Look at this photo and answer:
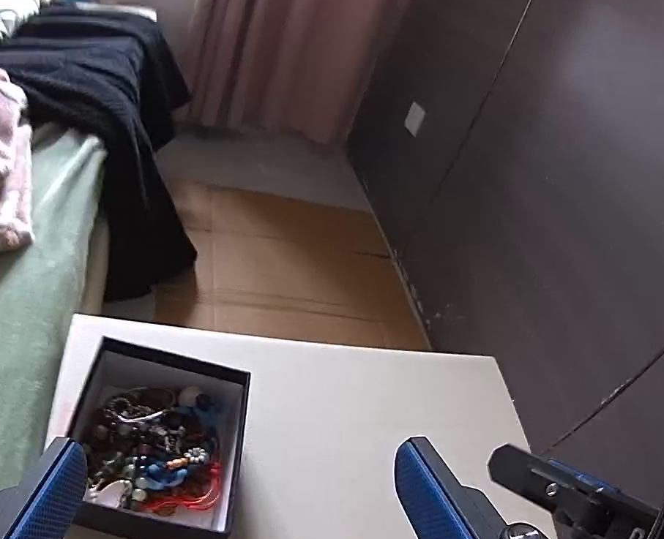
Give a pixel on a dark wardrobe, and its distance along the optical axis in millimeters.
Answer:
(599, 139), 729 millimeters

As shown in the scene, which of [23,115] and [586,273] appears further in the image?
[586,273]

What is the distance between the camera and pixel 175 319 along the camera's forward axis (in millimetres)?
914

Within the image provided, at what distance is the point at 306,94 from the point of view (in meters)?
1.577

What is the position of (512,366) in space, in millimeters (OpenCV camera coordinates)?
(387, 190, 880)

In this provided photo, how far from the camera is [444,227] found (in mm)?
1179

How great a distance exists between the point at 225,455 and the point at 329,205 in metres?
1.266

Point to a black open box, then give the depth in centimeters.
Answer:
(211, 532), 20.2 centimeters

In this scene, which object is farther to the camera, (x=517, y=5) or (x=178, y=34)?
(x=178, y=34)

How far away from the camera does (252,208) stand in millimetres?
1327

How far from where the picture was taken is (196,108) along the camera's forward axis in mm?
1480

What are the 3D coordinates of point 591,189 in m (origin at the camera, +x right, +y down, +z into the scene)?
(0.501, -0.162, 0.748)

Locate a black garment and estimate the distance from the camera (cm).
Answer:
[102, 89], 59.5 cm

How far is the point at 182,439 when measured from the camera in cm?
27.0

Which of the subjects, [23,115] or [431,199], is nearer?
[23,115]

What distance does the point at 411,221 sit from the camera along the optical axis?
133.1cm

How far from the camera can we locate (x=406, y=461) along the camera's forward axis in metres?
0.109

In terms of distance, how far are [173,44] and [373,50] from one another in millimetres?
703

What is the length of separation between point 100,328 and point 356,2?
4.684 ft

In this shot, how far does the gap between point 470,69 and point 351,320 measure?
0.754 m
